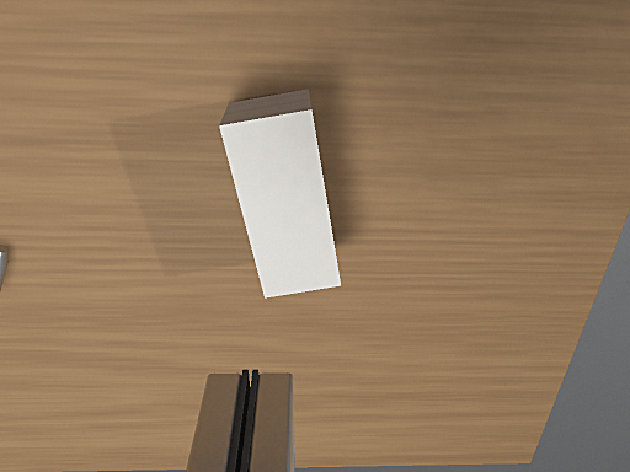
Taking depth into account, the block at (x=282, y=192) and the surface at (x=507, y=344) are 6.2 inches apart.
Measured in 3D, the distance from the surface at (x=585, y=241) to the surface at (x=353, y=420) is 6.1 inches.
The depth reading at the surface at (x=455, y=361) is 10.4 inches.
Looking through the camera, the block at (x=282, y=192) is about 7.0 inches away.
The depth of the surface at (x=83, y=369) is 10.0 inches.
